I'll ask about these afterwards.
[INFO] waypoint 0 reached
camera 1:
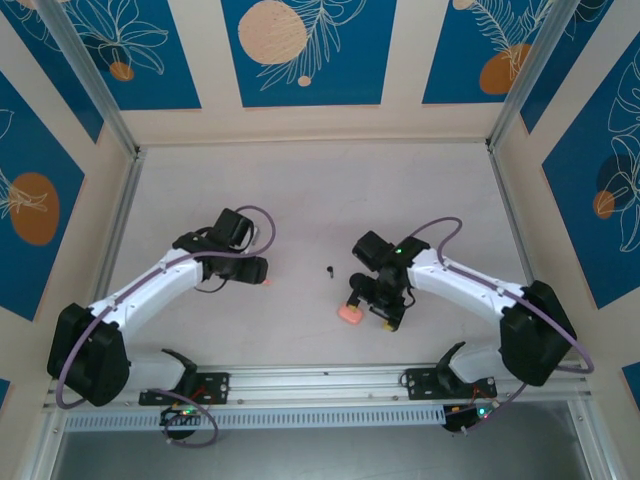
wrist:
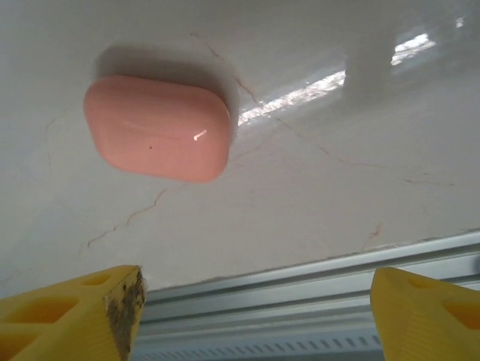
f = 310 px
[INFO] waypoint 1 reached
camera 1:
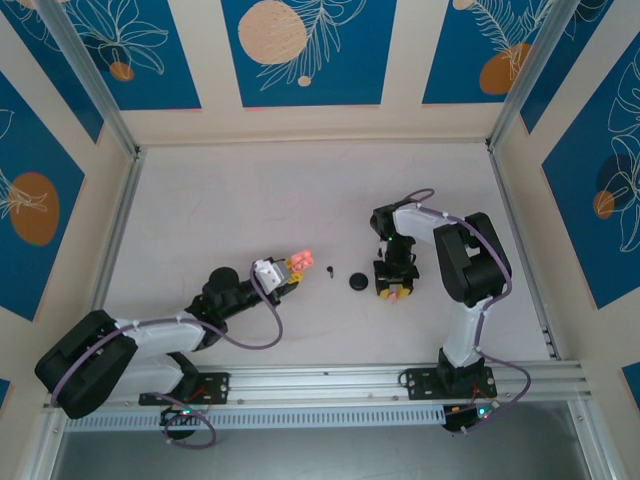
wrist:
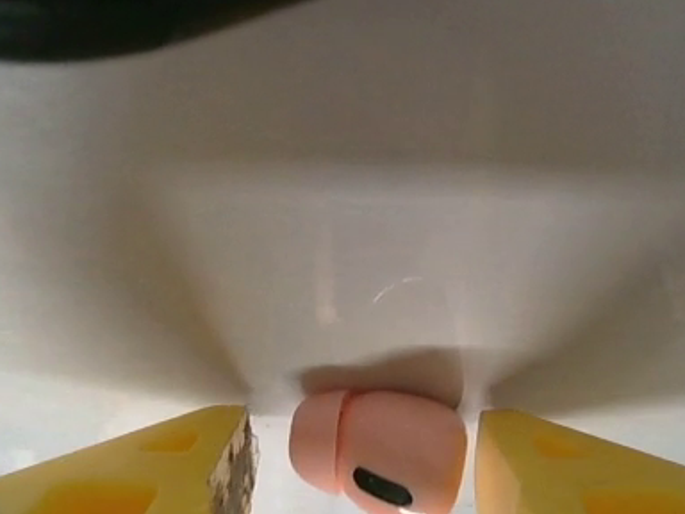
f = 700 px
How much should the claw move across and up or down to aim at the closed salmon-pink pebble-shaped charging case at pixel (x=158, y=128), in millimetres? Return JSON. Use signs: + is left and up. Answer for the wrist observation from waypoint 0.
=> {"left_mm": 39, "up_mm": 32}
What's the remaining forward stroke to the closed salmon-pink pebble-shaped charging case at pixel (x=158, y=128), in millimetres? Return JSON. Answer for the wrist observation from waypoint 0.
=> {"estimate_mm": 46}
